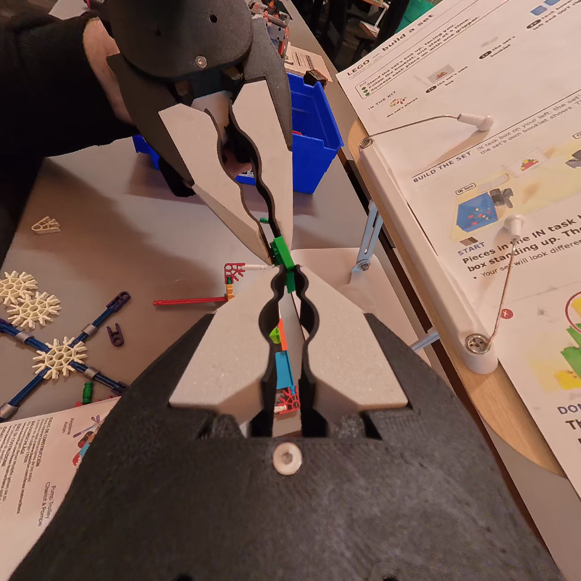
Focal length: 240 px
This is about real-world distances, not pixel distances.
the point at [559, 101] → the point at [376, 138] length: 0.13 metres
the point at [312, 390] depth estimate: 0.07 metres
the point at [376, 138]/the point at [559, 101] farther from lens: the point at [376, 138]
sensor-to-point at [523, 103] distance: 0.19 metres
the point at [431, 98] depth value: 0.23 metres
the point at [434, 343] camera range: 0.36 metres
depth of the point at [43, 263]: 0.27 metres
estimated 3D distance, the point at [431, 98] to the point at [523, 103]: 0.07 metres
